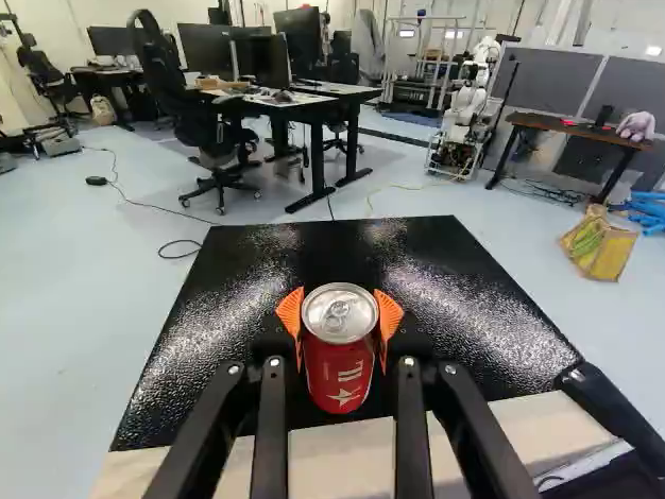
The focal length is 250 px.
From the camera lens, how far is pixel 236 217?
203.0cm

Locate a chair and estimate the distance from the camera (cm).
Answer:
[193, 109], 164.9 cm

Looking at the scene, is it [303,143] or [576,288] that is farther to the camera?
[303,143]

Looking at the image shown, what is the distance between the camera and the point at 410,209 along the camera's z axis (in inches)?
87.64

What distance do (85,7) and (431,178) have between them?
5629 mm

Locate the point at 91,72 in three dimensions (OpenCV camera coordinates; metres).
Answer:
(-3.406, -2.506, 3.648)

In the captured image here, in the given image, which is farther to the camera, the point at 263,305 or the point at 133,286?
the point at 133,286

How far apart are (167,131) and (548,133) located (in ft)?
16.18

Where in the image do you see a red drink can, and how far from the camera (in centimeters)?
(340, 366), 16.8 centimeters

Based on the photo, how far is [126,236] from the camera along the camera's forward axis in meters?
1.78

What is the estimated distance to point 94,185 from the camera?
2.42 metres

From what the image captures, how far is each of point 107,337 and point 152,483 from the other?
4.809 ft

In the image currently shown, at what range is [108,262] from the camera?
1552mm

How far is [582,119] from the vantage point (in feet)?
7.80

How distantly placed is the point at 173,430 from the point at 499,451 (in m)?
0.26

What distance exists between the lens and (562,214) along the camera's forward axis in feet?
7.22

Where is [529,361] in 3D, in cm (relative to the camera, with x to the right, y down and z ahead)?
(21.6, 12.3, 26.5)

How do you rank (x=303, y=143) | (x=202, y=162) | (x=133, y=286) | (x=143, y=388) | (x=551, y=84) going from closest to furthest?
(x=143, y=388) → (x=133, y=286) → (x=202, y=162) → (x=551, y=84) → (x=303, y=143)

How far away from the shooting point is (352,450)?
20.2cm
